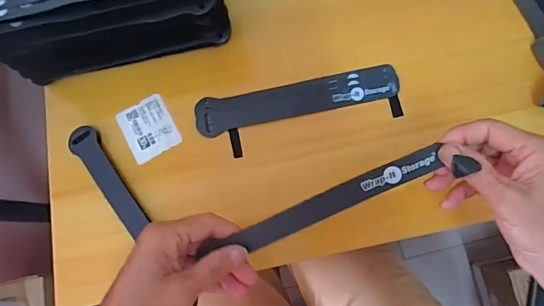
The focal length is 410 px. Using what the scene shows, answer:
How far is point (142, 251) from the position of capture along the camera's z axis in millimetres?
275

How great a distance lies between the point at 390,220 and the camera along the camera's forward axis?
0.396 metres

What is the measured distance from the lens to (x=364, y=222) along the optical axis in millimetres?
403

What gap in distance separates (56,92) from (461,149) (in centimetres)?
40.4

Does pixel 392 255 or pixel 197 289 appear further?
pixel 392 255

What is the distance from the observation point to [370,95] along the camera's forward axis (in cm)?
39.7

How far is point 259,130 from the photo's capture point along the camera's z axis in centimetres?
40.6

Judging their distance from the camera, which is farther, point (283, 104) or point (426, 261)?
point (426, 261)

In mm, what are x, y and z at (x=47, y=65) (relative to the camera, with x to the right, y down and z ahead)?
(-209, -83, 394)

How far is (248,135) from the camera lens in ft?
1.330

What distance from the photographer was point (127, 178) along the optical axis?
409 millimetres

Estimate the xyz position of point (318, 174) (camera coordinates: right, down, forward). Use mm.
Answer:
(45, 19, 389)

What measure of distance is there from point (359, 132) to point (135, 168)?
0.222m

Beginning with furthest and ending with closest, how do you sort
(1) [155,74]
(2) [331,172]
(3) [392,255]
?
(1) [155,74] > (3) [392,255] > (2) [331,172]

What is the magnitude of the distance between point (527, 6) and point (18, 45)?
1.570ft

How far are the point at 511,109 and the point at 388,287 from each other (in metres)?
0.222

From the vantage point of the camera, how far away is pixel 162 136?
41.5 cm

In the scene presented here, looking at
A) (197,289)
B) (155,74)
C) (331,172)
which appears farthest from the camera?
(155,74)

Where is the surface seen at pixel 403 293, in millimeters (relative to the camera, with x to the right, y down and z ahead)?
(143, 152, 446)

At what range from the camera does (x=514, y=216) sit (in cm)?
25.4

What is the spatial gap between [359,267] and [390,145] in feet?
0.429

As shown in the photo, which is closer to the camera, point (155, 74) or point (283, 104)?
point (283, 104)

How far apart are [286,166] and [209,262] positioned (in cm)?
13.5
